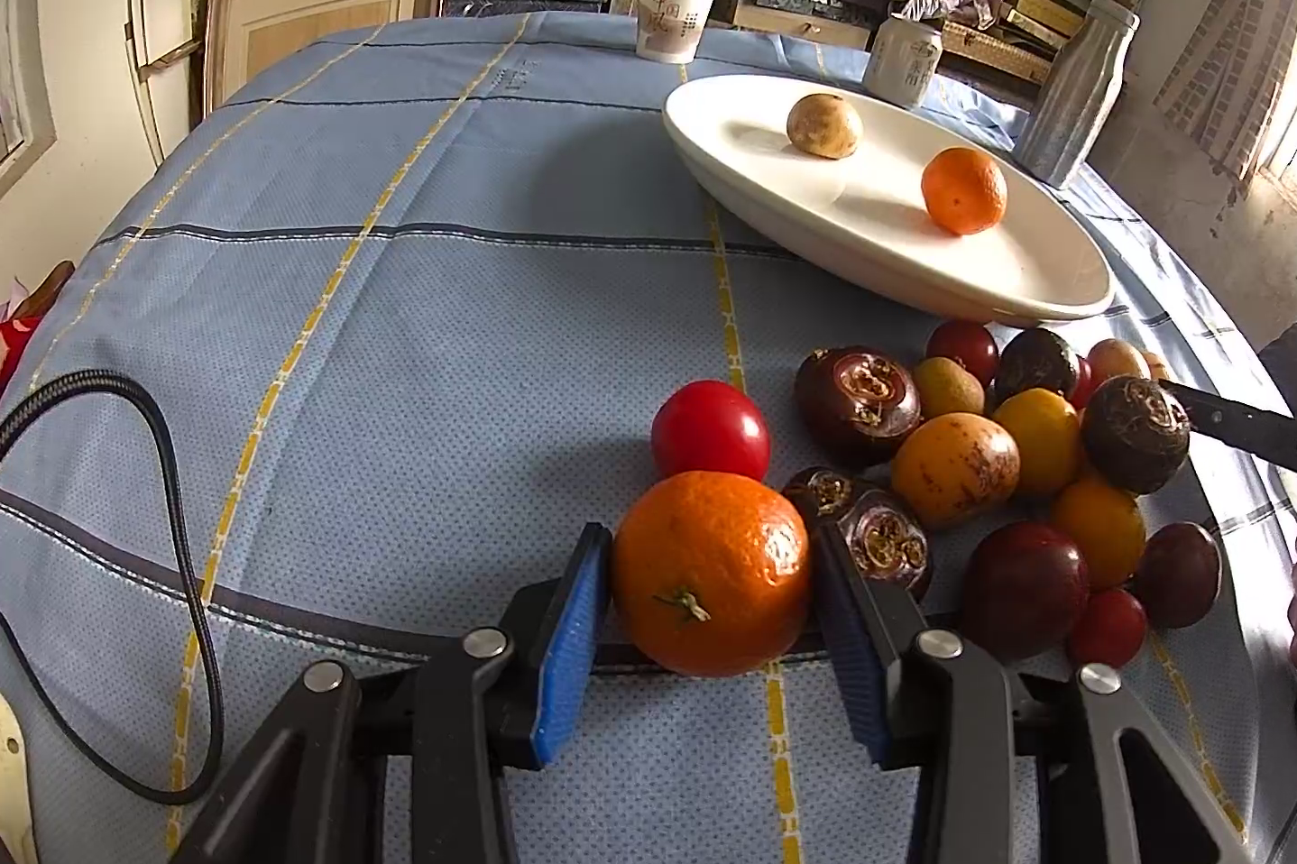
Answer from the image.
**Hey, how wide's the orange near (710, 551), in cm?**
4.0 cm

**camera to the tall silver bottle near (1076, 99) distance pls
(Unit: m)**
0.384 m

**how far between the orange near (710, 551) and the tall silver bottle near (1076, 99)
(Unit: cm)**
54.9 cm

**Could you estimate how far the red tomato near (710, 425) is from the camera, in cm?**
13.9 cm

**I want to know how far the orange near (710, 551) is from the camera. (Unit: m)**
0.105 m

